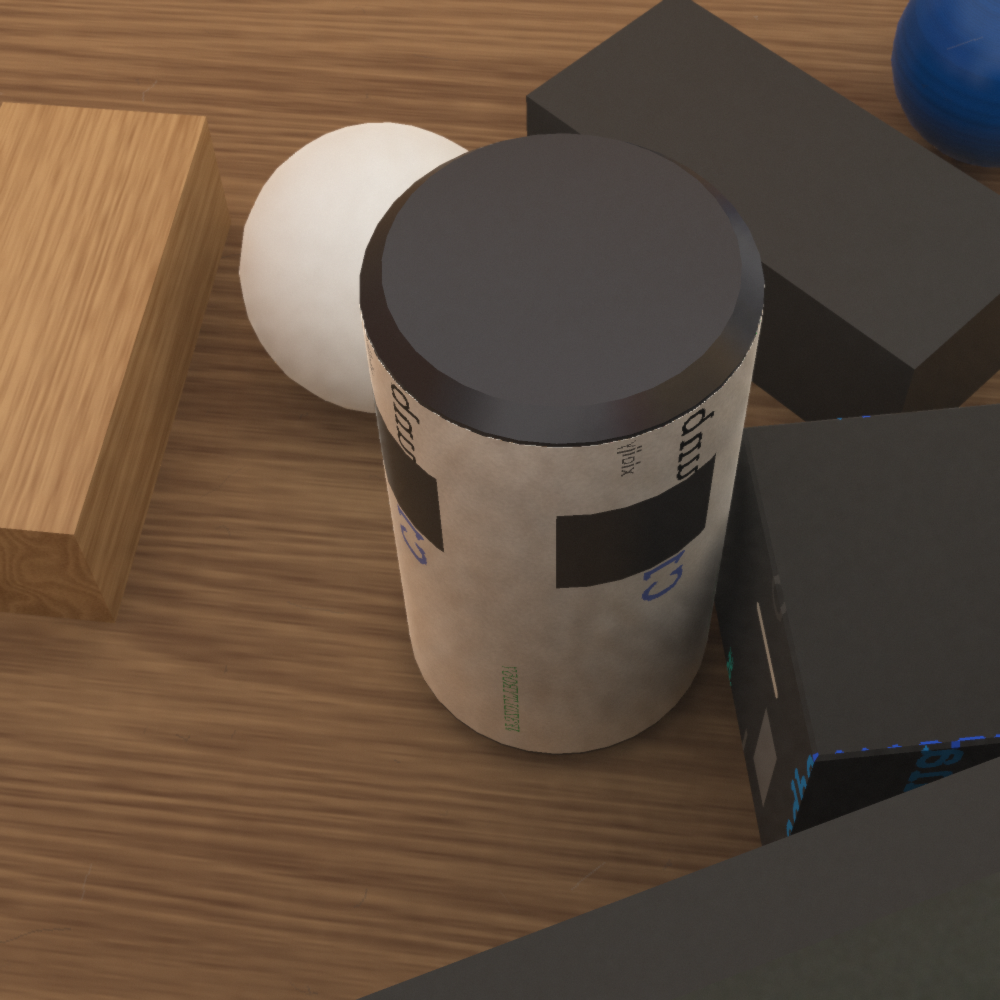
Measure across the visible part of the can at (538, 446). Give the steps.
True span: about 6.4 cm
Opposite edges: (385, 470), (744, 415)
Span in the image = sqrt((744 - 385)^2 + (470 - 415)^2) = 363 px
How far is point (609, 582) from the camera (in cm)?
28.4
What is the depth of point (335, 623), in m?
0.365
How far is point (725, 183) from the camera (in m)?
0.379
